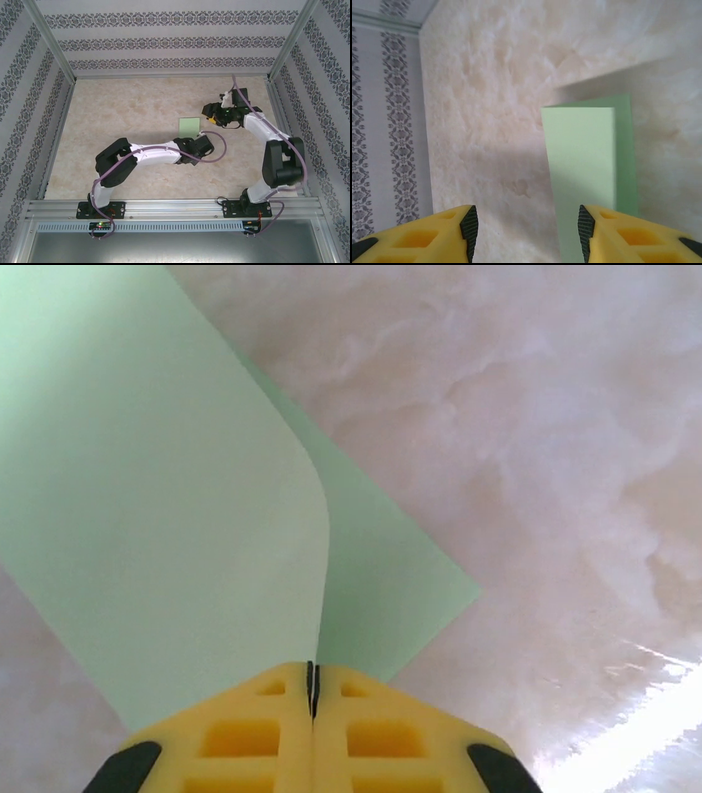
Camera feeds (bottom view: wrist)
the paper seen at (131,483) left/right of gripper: left
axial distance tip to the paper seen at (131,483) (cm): 7.1
